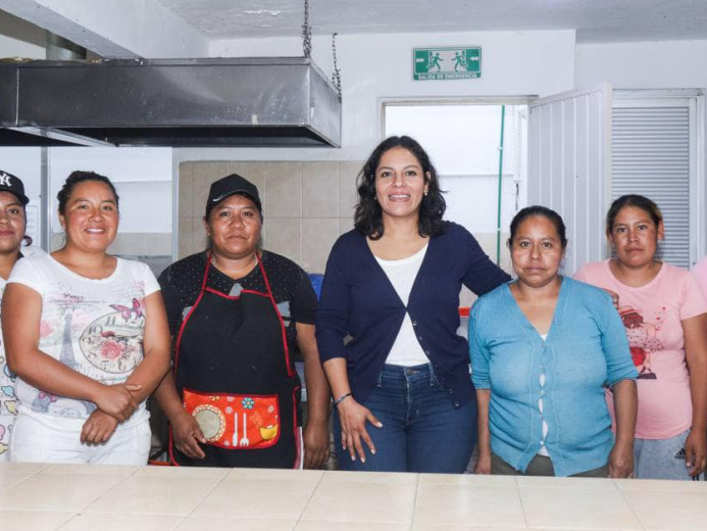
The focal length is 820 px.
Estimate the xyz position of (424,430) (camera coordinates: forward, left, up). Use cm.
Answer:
(194, -17, -39)

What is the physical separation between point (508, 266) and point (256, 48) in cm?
181

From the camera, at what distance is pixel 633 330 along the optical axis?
2.21 metres

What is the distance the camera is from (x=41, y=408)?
1.86 metres

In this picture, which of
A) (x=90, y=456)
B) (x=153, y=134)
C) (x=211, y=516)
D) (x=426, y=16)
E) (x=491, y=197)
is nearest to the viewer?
(x=211, y=516)

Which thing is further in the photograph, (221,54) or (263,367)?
(221,54)

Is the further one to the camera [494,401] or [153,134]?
[153,134]

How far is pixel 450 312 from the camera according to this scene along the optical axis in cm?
199

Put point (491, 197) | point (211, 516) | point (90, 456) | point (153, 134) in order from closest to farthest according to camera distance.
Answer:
point (211, 516) → point (90, 456) → point (153, 134) → point (491, 197)

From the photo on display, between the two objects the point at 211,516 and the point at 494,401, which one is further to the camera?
the point at 494,401

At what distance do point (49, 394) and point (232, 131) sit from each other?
975 mm

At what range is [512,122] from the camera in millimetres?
6694

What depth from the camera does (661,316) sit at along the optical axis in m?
2.20

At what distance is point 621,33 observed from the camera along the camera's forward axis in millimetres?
4377

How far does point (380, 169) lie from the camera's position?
204 centimetres

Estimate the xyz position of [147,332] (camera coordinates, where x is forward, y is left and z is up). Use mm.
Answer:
(1973, 501, -162)

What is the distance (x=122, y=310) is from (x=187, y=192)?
254 cm

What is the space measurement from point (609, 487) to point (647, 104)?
12.5 feet

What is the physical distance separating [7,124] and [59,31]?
33.0 inches

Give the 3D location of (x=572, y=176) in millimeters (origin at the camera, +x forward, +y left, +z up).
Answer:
(3993, -1061, 432)

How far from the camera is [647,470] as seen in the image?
2.23 metres

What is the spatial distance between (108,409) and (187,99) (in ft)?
2.74

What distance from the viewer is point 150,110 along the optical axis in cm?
215
